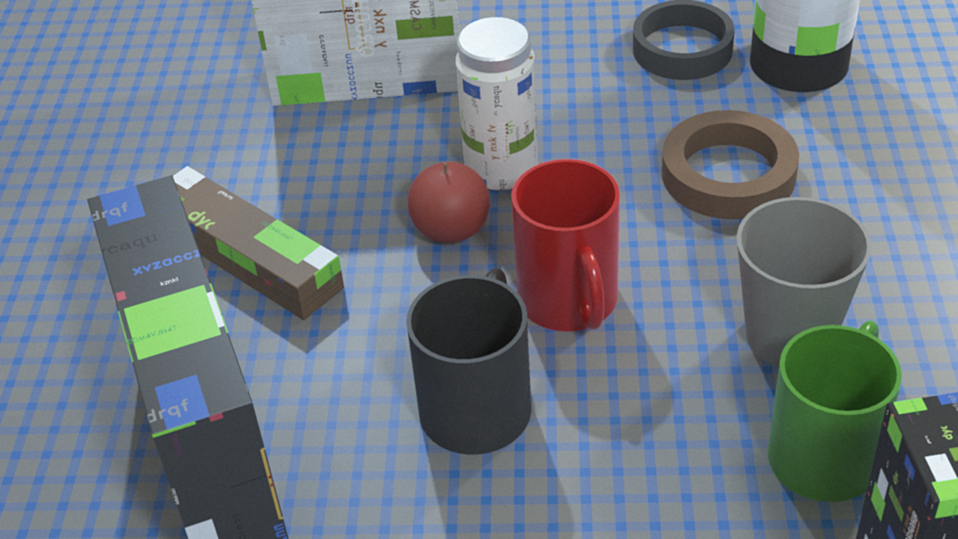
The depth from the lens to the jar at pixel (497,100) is 109.0 cm.
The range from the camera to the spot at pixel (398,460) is 96.9 cm.
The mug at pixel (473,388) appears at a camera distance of 92.0 cm.
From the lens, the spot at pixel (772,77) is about 123.6 cm away.
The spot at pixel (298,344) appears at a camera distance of 105.3 cm.
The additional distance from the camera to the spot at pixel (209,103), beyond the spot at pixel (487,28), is 17.7 cm.
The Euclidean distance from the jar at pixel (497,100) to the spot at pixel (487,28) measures 5.7 cm.
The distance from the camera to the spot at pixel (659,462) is 95.6 cm.
